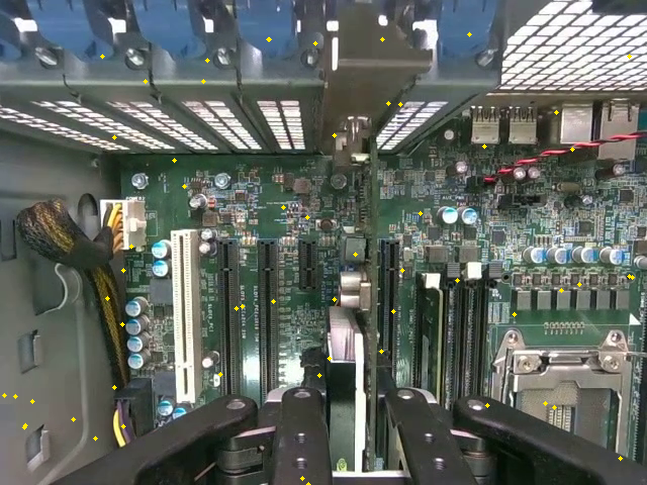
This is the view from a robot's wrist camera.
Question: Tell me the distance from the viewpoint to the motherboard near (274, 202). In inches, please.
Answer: roughly 8 inches

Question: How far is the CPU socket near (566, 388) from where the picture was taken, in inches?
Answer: roughly 8 inches

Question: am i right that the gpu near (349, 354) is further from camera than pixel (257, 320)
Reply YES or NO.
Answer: NO

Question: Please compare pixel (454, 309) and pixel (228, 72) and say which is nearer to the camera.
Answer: pixel (228, 72)

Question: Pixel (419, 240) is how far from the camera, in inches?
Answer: roughly 8 inches

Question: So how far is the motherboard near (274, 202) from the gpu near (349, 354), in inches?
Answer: roughly 4 inches

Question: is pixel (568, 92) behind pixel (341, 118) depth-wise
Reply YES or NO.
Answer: YES

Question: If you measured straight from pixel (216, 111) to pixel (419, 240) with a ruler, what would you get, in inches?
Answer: roughly 5 inches

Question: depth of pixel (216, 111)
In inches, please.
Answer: roughly 5 inches

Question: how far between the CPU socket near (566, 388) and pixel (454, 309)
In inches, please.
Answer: roughly 3 inches

